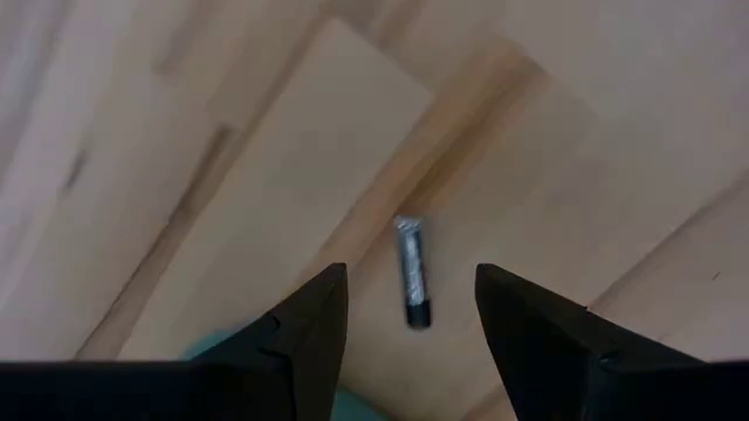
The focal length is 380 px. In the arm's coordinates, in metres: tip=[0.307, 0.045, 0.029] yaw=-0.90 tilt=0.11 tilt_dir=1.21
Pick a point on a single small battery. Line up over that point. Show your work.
Single small battery: pixel (412, 271)
Where the gripper would land: (410, 253)
Offset right in the picture ≈ 0.001 m
Offset up in the picture ≈ -0.007 m
Picture right, in the arm's axes = (cos(yaw), sin(yaw)) = (cos(-0.90), sin(-0.90)) = (0.622, -0.783)
Picture up, in the arm's axes = (-sin(yaw), cos(yaw)) = (0.783, 0.622)
Move = offset right * picture right + offset up * picture up = 0.001 * (0.622, -0.783) + (-0.007) * (0.783, 0.622) = (-0.005, -0.005) m
Goal = tip + move = (0.307, 0.045) + (-0.005, -0.005) = (0.302, 0.040) m
Distance to move = sqrt((-0.005)^2 + (-0.005)^2) = 0.007 m
Lined up before the move (within 0.02 m)? 0.007 < 0.02, so yes
